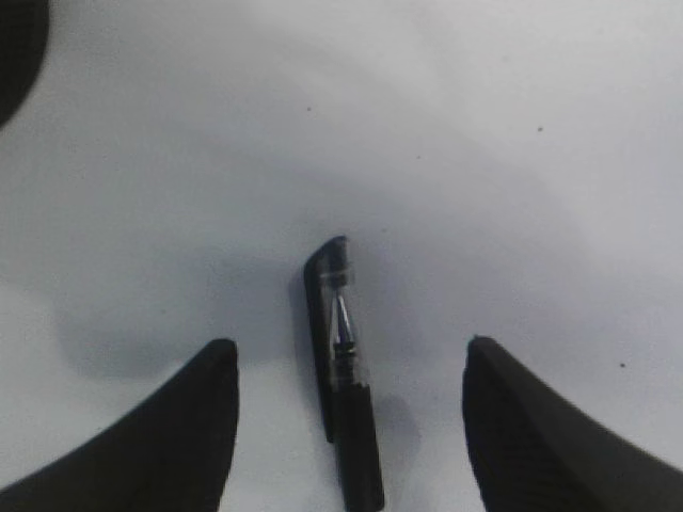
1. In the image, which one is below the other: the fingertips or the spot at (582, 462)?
The spot at (582, 462).
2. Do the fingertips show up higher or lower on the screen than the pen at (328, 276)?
Lower.
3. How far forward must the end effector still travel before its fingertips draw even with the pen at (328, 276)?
1.9 centimeters.
